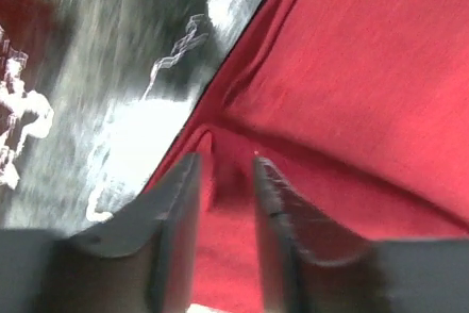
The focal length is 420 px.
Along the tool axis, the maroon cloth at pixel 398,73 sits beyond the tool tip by 5.1 centimetres.
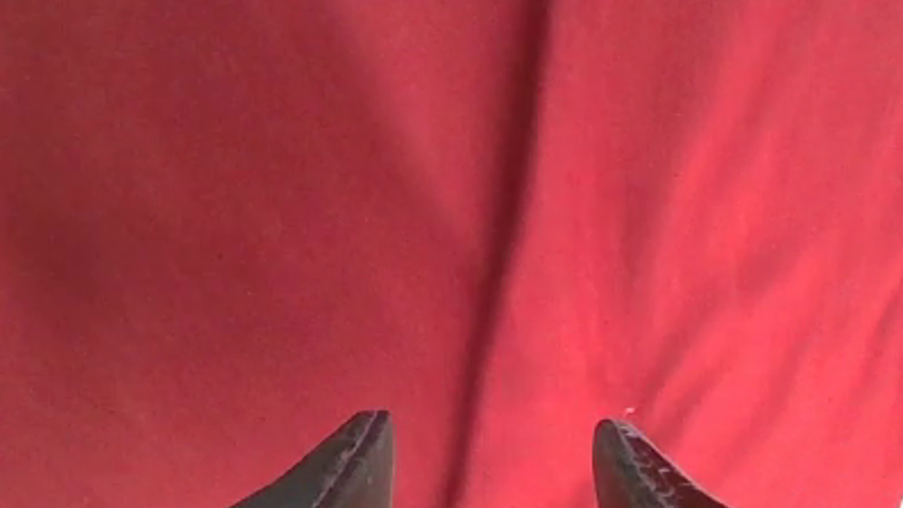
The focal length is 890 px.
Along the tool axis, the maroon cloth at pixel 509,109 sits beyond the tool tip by 5.3 centimetres.
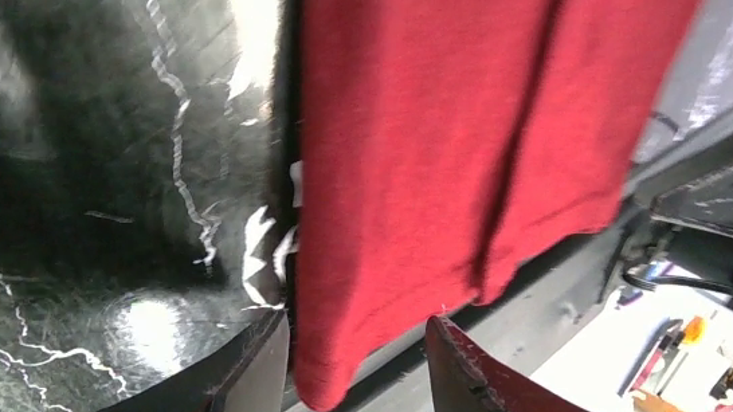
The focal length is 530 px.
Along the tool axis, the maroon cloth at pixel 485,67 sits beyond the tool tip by 7.1 centimetres.
